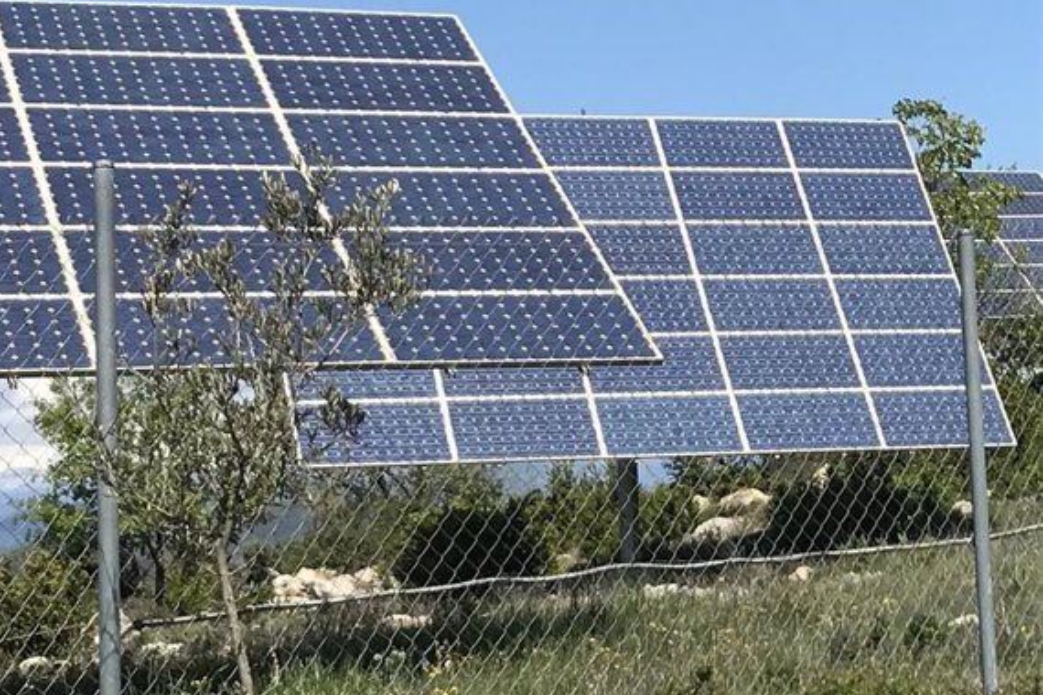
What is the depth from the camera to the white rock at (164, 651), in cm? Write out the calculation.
Edge pixels: (140, 649), (182, 650)
Physical size parallel to the image plane ≈ 28.1 cm
Size in pixels = √((182 - 140)² + (650 - 649)²) = 42 px
Focal length ≈ 1730 px
Distance from the camera = focal length × physical size / size in pixels = 1730 × 28.1 / 42 = 1157.5 cm
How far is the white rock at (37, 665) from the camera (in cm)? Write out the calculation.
Edge pixels: (17, 668), (64, 661)
Physical size parallel to the image plane ≈ 31.6 cm
Size in pixels = √((64 - 17)² + (668 - 661)²) = 48 px
Distance from the camera = focal length × physical size / size in pixels = 1730 × 31.6 / 48 = 1138.9 cm
